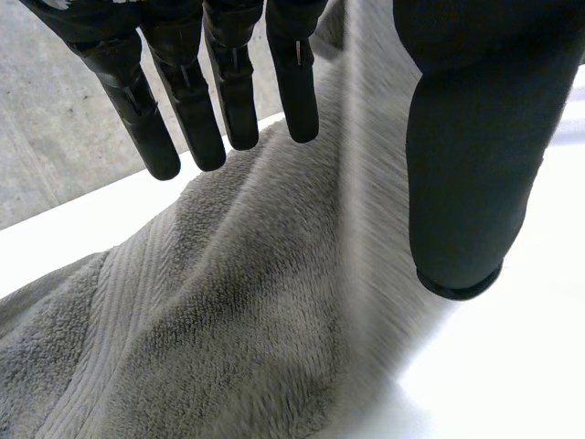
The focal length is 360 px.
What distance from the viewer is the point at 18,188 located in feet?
2.04

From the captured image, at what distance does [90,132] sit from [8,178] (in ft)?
0.53

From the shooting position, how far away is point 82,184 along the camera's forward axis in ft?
2.28

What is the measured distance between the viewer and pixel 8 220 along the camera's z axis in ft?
2.01

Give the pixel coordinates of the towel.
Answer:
(228, 320)

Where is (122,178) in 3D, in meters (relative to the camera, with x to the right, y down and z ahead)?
(-0.358, -0.092, 0.747)

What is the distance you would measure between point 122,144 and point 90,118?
76mm

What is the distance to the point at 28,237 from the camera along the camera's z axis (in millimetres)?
548

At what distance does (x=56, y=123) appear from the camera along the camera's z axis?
2.141 ft

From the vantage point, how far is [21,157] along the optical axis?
619 millimetres

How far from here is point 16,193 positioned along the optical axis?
0.62 m

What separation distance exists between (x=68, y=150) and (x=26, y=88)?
4.63 inches

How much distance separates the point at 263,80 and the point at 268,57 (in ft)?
0.24

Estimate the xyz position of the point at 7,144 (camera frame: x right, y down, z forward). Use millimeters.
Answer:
(-484, -133, 603)

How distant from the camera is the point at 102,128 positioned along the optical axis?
713 mm
